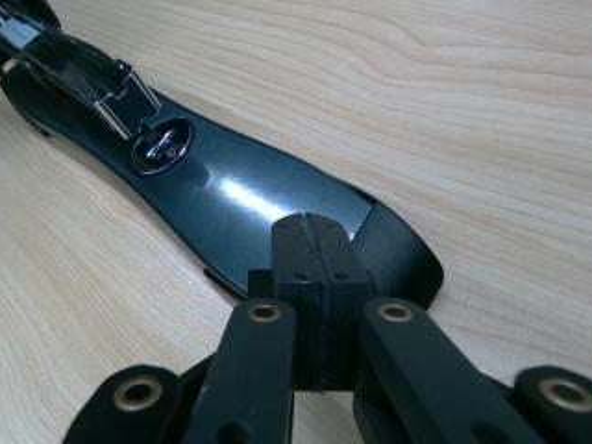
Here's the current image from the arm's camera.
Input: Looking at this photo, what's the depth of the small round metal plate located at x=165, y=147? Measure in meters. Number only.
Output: 0.151
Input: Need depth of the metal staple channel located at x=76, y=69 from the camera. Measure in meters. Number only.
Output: 0.146
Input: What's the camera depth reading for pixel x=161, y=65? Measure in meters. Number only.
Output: 0.216
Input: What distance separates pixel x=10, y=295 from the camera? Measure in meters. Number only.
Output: 0.150
